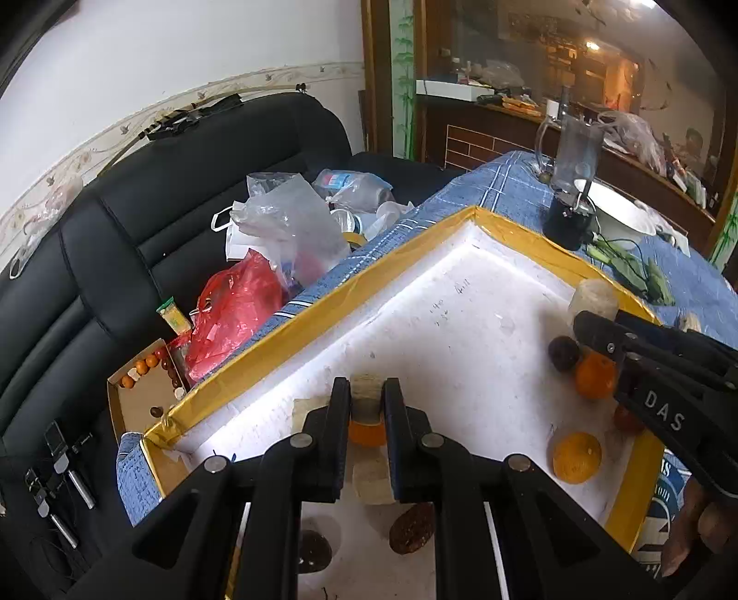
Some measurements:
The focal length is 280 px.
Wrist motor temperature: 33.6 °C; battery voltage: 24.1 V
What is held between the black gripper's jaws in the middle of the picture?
The gripper is holding a small beige chunk.
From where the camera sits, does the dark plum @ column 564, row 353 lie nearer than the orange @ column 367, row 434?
Nope.
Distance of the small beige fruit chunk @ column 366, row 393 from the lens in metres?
Roughly 0.112 m.
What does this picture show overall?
A black gripper works over a white box with yellow edges holding small round and chunky items, with a black sofa, plastic bags and a cluttered counter around it.
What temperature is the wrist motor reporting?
The wrist motor is reporting 33.6 °C.
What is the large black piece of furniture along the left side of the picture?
It is a black sofa.
